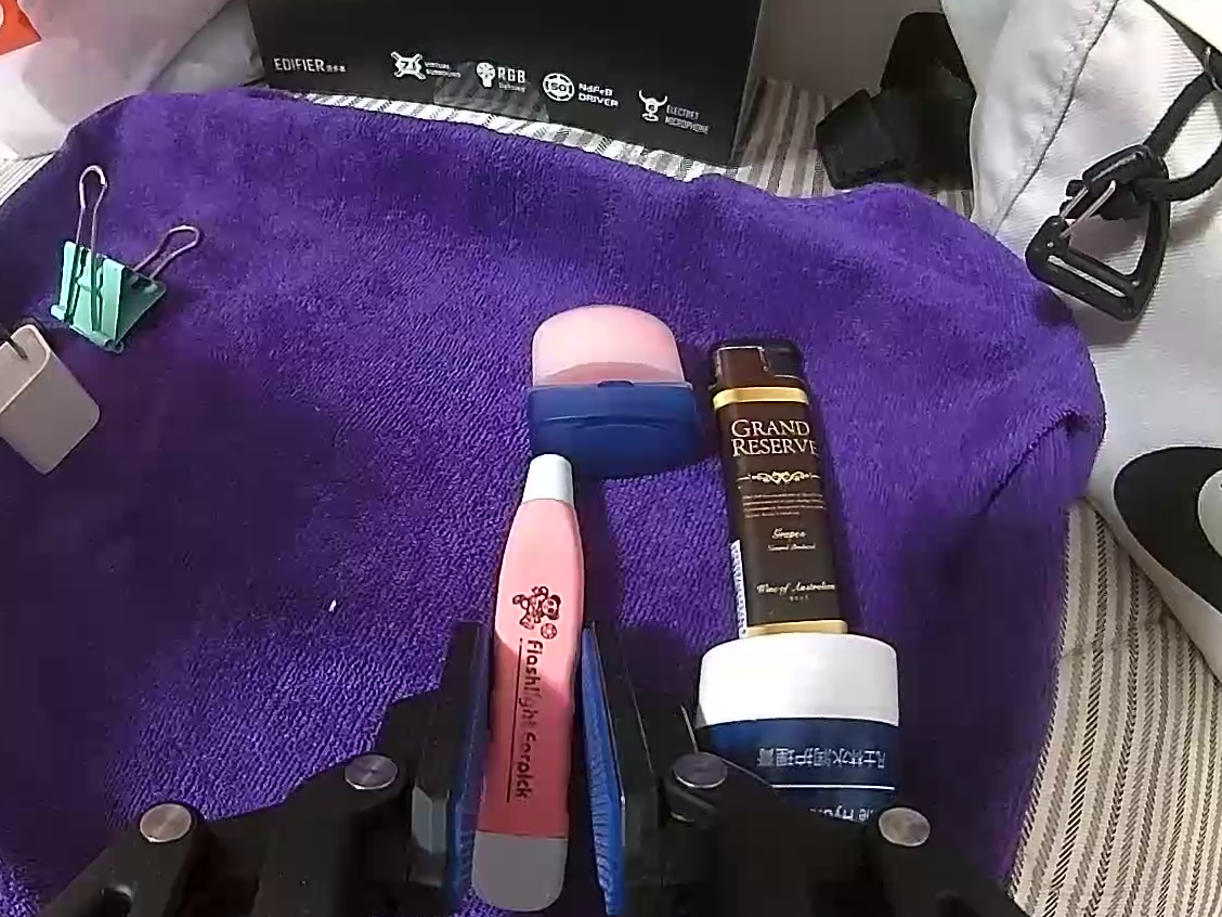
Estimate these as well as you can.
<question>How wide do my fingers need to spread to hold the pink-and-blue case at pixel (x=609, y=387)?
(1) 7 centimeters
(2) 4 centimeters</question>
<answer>2</answer>
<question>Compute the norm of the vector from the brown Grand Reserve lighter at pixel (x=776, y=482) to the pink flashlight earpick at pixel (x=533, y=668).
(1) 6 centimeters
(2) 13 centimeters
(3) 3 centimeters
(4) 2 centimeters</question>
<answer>1</answer>
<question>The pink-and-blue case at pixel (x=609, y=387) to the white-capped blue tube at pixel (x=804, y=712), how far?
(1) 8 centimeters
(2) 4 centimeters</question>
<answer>1</answer>
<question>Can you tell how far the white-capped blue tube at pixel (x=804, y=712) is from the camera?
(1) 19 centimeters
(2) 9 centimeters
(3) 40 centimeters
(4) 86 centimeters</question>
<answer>2</answer>
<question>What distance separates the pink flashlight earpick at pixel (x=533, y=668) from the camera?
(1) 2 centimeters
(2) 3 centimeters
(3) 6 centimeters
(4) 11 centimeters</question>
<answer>4</answer>
